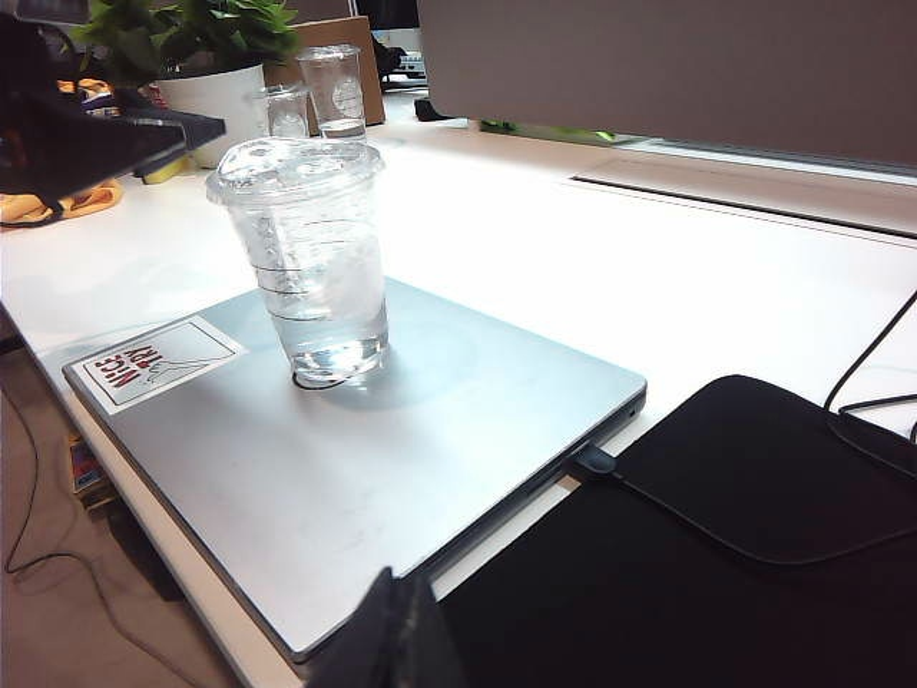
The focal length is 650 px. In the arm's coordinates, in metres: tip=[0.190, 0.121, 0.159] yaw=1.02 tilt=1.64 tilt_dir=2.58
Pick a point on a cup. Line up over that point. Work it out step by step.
Cup: pixel (308, 245)
Where the gripper would land: below the image
Gap right in the image ≈ -0.079 m
Gap up in the image ≈ 0.255 m
Image right, in the arm's axes = (cos(yaw), sin(yaw)) = (cos(1.02), sin(1.02)) = (0.523, 0.852)
Image up, in the arm's axes = (-sin(yaw), cos(yaw)) = (-0.852, 0.523)
Move = gap right · image right + gap up · image up = -0.079 · (0.523, 0.852) + 0.255 · (-0.852, 0.523) = (-0.259, 0.066) m
New position = tip + move = (0.190, 0.121) + (-0.259, 0.066) = (-0.069, 0.187) m
Length of the move = √((-0.259)² + 0.066²) = 0.267 m
Lined up already (within 0.02 m)? 0.267 ≥ 0.02, so no
